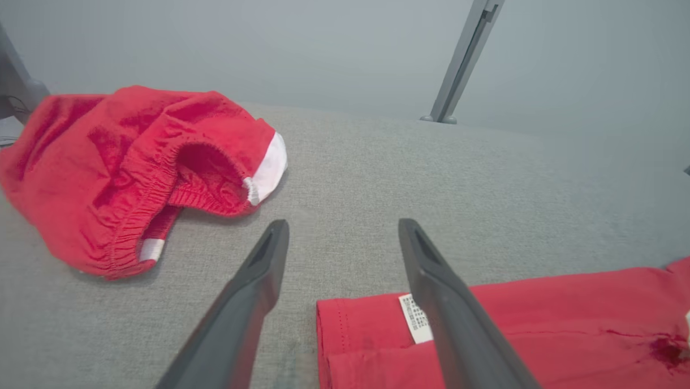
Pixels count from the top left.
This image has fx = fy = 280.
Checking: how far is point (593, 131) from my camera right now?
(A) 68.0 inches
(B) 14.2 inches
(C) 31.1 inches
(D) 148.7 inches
(C) 31.1 inches
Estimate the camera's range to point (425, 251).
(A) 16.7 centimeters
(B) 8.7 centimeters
(B) 8.7 centimeters
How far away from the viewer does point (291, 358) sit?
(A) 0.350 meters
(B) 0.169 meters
(B) 0.169 meters
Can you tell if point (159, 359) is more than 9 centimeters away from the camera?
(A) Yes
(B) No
(A) Yes
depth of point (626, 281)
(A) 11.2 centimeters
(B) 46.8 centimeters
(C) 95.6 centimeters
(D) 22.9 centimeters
(D) 22.9 centimeters
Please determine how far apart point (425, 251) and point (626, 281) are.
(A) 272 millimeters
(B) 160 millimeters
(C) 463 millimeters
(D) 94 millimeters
(A) 272 millimeters
